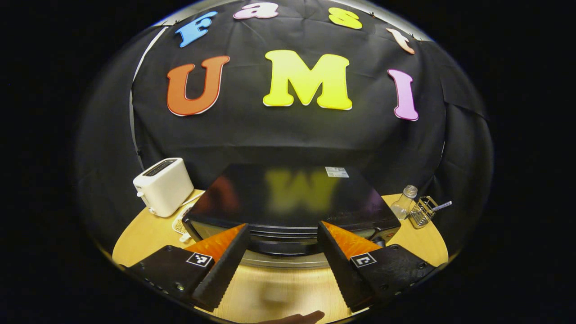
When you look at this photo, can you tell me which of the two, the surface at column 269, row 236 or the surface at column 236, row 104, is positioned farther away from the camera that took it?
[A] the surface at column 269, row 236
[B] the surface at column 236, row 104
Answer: [B]
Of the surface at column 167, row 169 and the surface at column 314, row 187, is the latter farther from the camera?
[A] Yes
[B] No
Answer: [B]
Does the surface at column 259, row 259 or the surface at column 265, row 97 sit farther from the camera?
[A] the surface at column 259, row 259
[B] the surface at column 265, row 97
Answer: [B]
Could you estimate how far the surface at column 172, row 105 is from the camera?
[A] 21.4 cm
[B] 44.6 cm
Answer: [B]
